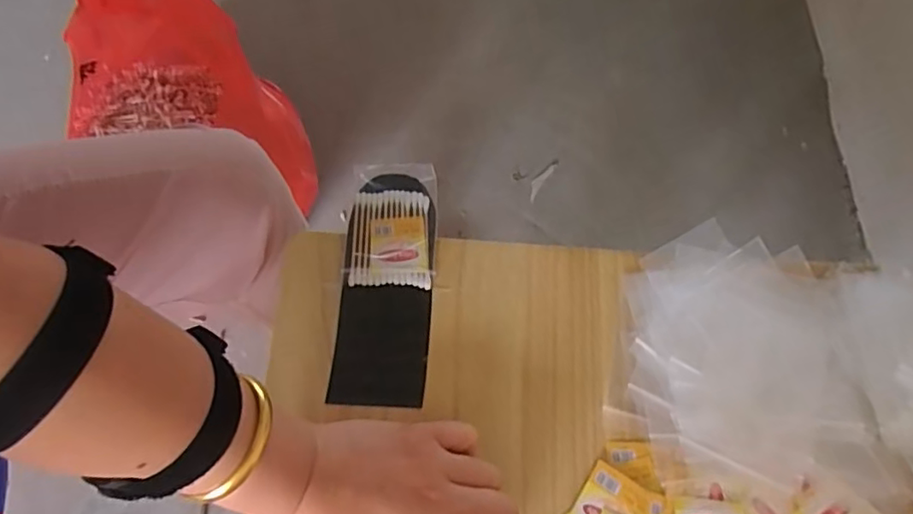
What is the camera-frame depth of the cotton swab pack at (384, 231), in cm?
44.6
